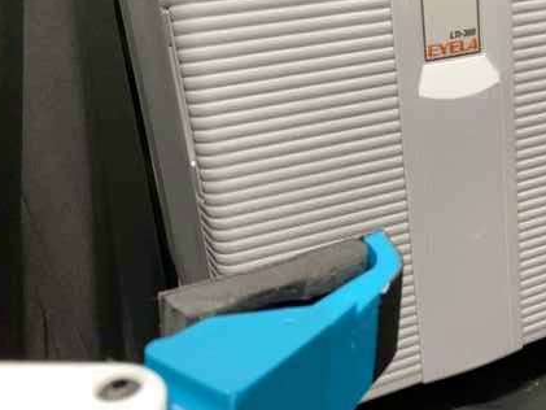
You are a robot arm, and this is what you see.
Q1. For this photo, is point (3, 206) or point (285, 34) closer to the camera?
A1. point (285, 34)

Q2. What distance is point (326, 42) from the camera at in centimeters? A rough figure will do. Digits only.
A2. 32

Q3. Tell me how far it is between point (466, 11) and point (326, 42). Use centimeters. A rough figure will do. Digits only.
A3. 9

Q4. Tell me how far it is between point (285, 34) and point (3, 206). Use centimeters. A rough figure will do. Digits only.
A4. 29

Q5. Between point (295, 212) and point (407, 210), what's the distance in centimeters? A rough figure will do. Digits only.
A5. 7

